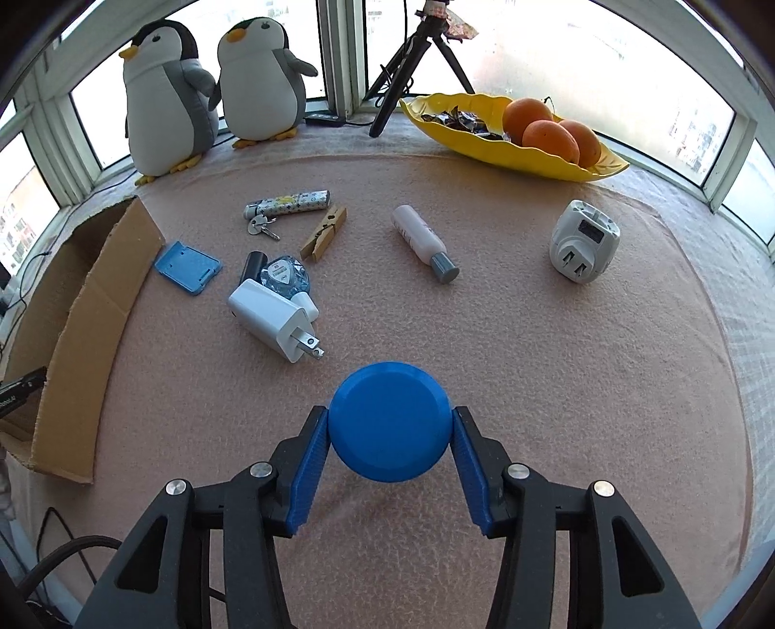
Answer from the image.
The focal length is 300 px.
the blue disc at (388, 415) physical width: 48mm
nearer item, the white plug adapter at (275, 320) vs the blue disc at (388, 415): the blue disc
3D distance between the white plug adapter at (275, 320) and the blue disc at (388, 415): 80mm
